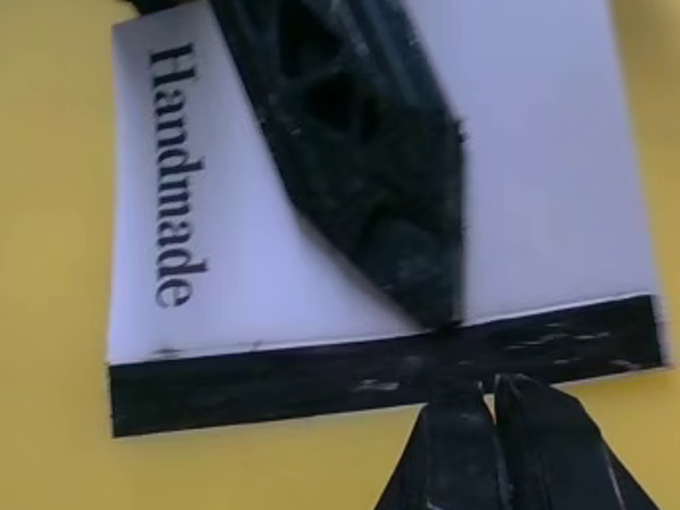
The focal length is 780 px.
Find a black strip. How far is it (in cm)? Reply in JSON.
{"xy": [609, 337], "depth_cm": 11.0}
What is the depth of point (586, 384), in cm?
10.7
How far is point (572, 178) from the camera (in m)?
0.12
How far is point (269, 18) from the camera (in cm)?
11.0
